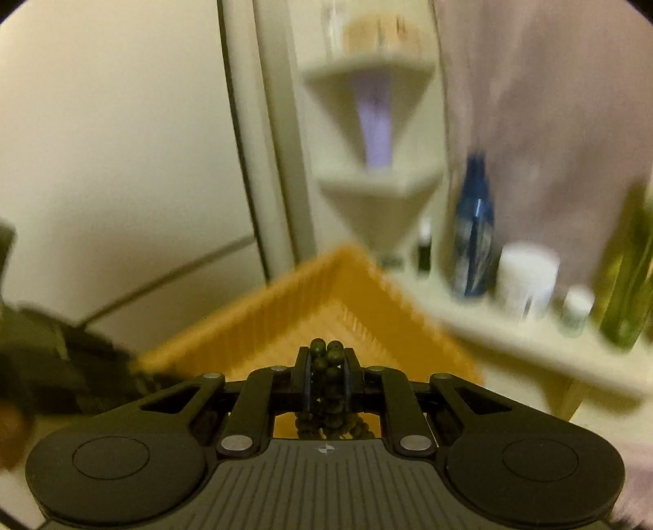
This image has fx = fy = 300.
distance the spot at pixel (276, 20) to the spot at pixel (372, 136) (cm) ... 31.8
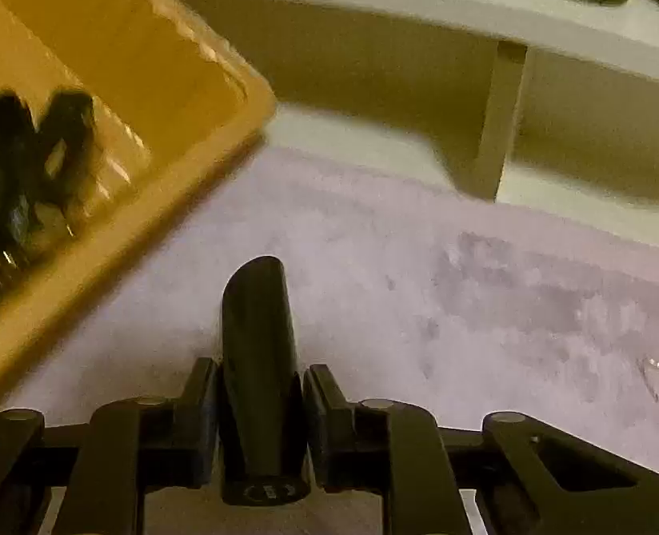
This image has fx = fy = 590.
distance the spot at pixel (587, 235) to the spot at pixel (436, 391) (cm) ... 11.6
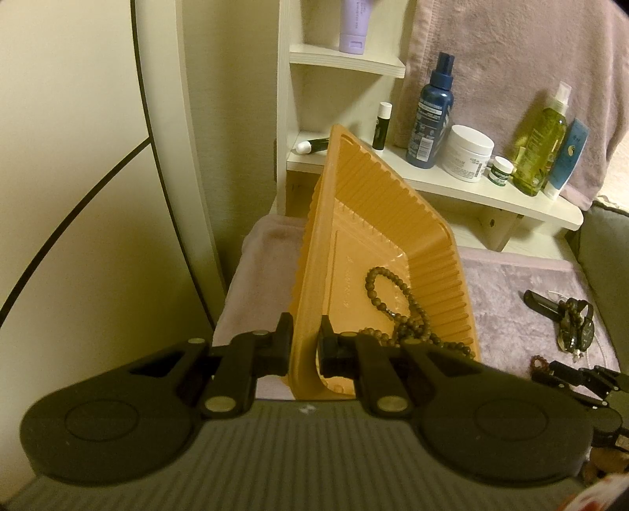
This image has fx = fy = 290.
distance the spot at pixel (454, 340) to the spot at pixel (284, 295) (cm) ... 18.6
